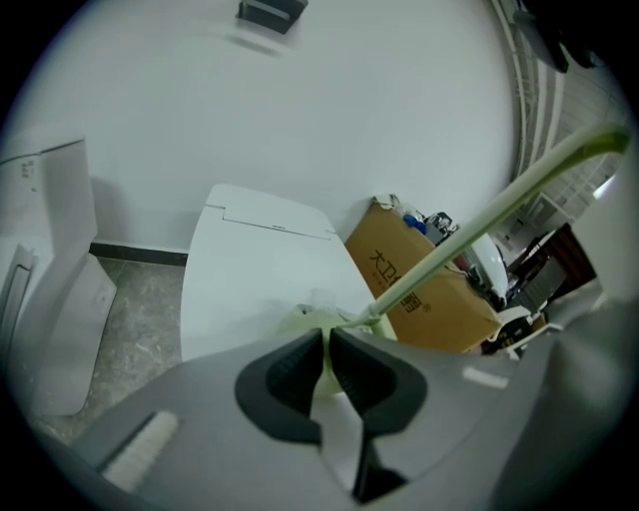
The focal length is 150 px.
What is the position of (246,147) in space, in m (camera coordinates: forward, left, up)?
(0.414, 0.259, 0.367)

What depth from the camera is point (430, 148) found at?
0.64m

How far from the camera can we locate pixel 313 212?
21.47 inches

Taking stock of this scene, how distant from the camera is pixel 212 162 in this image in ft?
1.31

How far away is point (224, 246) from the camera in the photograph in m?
0.26

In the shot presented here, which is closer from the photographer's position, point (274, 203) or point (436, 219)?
point (274, 203)

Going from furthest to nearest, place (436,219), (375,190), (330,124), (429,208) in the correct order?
(429,208), (375,190), (436,219), (330,124)

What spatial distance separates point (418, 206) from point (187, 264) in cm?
123.3

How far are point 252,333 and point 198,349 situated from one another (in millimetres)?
73

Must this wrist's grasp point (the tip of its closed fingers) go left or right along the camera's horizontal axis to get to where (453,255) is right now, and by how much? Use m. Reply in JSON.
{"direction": "right", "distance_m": 0.082}

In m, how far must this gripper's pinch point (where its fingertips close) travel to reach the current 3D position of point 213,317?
0.17

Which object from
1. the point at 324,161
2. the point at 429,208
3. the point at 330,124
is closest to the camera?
the point at 330,124

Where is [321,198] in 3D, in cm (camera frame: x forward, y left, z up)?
(67.3, 0.2, 26.6)

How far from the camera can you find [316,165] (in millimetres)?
552

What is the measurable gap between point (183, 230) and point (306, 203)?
0.56 meters

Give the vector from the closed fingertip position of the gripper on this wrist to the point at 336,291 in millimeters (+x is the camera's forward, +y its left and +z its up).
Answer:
(211, -24, -26)

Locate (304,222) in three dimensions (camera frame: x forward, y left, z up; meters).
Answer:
(0.463, 0.058, 0.104)

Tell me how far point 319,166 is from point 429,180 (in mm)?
764

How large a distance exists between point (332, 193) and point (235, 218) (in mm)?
480

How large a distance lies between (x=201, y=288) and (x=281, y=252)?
0.17 meters

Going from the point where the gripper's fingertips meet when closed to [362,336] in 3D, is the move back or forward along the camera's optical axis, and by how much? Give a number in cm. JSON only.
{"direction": "back", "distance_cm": 2.0}

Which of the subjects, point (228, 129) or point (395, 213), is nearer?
point (228, 129)

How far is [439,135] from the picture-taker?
584mm

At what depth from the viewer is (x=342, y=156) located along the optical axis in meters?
0.56

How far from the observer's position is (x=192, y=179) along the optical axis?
40.4cm

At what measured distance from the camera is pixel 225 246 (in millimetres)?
256
